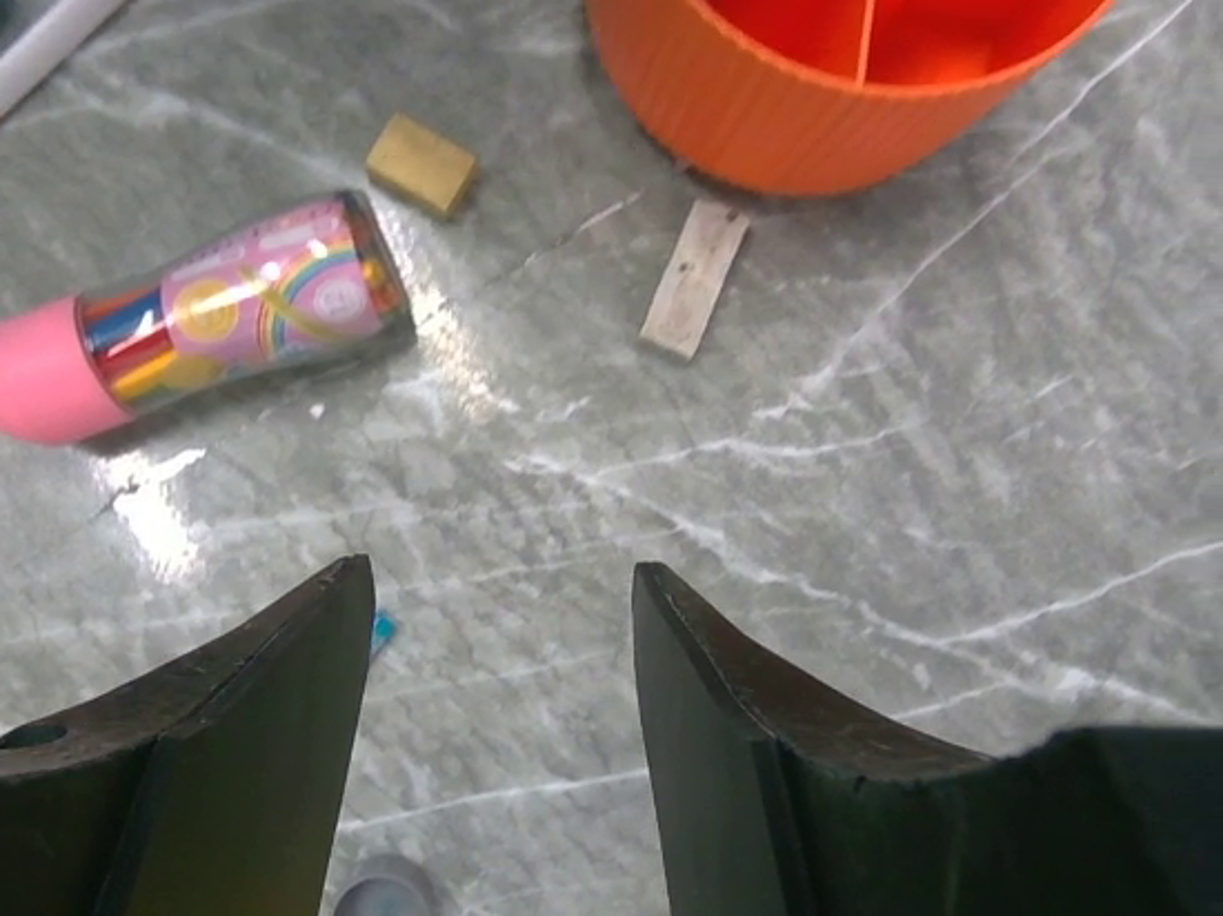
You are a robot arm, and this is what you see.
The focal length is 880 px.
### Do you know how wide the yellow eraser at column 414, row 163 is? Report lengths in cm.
2.4 cm

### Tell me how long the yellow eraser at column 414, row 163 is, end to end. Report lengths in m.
0.035 m

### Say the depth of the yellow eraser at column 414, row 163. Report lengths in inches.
11.7 in

